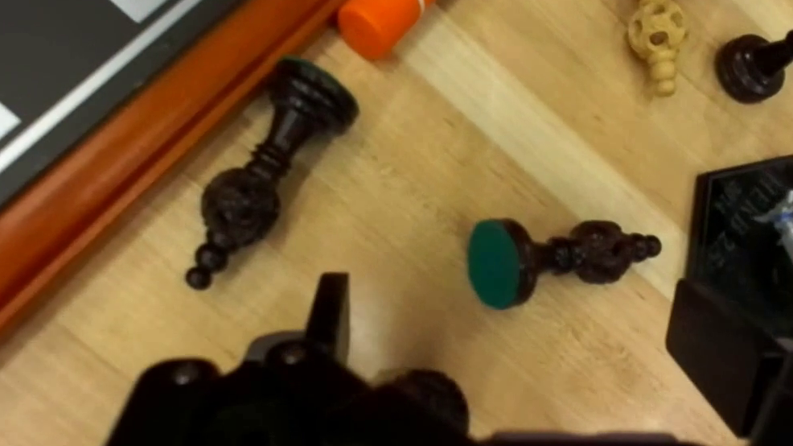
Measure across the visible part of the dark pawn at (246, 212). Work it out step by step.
Actual span ≈ 6.8 cm
Opposite edges: (202, 289), (326, 73)
Apparent span = sqrt((326 - 202)^2 + (289 - 73)^2) = 249 px
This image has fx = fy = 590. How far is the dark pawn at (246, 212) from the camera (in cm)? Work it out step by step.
Depth = focal length * actual span / apparent span = 590 * 6.8 / 249 = 16.1 cm
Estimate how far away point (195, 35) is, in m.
0.17
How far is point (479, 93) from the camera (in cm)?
20.8
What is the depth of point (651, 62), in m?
0.22
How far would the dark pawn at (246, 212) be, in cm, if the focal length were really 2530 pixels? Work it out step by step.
Depth = focal length * actual span / apparent span = 2530 * 6.8 / 249 = 69.1 cm
